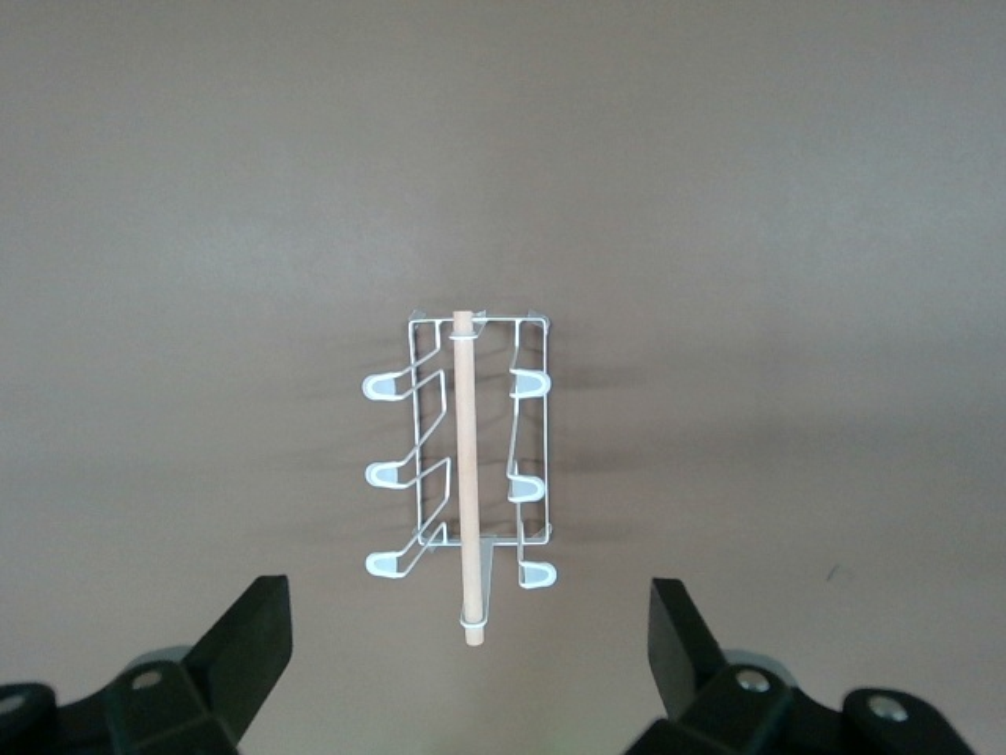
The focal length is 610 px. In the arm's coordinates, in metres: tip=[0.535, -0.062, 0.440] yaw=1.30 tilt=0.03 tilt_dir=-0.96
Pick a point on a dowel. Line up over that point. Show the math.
Dowel: at (462, 318)
Where the gripper would land: (507, 396)
Gap right in the picture ≈ -0.025 m
Gap up in the picture ≈ 0.079 m
Picture right, in the arm's axes = (cos(yaw), sin(yaw)) = (cos(1.30), sin(1.30)) = (0.267, 0.964)
Picture up, in the arm's axes = (-sin(yaw), cos(yaw)) = (-0.964, 0.267)
Move = gap right × picture right + gap up × picture up = -0.025 × (0.267, 0.964) + 0.079 × (-0.964, 0.267) = (-0.083, -0.003) m
New position = tip + move = (0.535, -0.062) + (-0.083, -0.003) = (0.452, -0.065) m
Length of the move = √((-0.083)² + (-0.003)²) = 0.083 m
Lined up before moving (within 0.02 m)? 0.083 ≥ 0.02, so no
